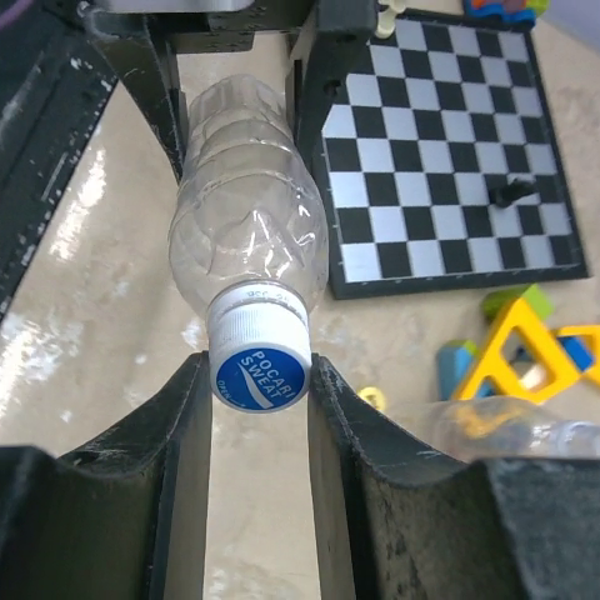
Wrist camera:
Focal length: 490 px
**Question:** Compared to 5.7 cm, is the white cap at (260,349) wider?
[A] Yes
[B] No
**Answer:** [B]

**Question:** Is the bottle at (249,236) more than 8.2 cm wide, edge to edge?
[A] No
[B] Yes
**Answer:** [A]

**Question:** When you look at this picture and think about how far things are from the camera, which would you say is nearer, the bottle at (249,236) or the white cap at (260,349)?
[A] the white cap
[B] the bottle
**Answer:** [A]

